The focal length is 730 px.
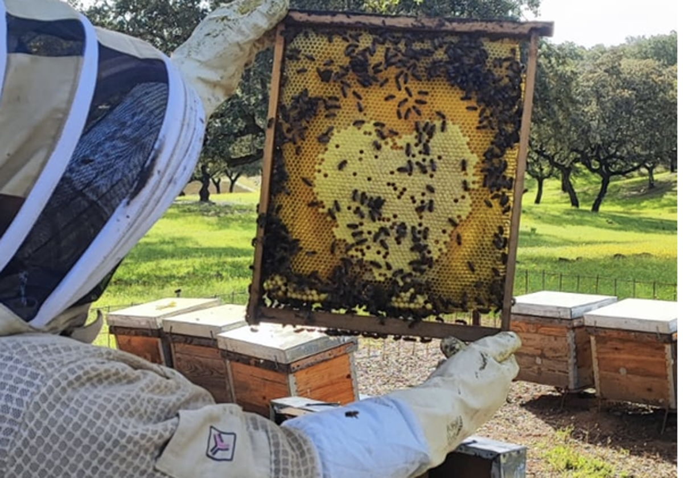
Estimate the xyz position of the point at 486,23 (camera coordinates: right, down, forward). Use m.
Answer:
(0.52, -0.77, 2.59)

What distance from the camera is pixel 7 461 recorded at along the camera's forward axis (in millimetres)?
1282

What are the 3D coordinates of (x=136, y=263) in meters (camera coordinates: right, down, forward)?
(-4.21, 0.51, 14.91)

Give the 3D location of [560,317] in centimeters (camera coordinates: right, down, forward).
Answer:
(191, 68, 634)

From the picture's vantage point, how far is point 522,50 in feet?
10.1

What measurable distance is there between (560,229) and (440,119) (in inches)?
858

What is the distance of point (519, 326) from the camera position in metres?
6.57

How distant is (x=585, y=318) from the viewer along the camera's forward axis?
5930 millimetres

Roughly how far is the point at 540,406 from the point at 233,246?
1183 centimetres

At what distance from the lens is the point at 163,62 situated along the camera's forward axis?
182 centimetres

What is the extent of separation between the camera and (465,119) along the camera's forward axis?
2639 millimetres

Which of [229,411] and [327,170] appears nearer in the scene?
[229,411]

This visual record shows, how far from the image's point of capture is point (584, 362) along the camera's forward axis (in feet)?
21.5

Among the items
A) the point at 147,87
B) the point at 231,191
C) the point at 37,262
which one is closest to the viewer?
the point at 37,262

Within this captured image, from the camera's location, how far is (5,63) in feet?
4.66

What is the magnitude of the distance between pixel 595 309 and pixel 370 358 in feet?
9.54

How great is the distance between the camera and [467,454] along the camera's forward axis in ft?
6.87

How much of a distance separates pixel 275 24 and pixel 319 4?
1111 cm

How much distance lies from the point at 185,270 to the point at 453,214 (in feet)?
38.7

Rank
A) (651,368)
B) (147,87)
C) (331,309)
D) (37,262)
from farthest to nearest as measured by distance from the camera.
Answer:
(651,368) > (331,309) > (147,87) > (37,262)

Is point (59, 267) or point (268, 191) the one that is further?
point (268, 191)

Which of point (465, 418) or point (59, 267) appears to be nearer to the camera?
point (59, 267)

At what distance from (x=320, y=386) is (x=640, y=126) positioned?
101ft
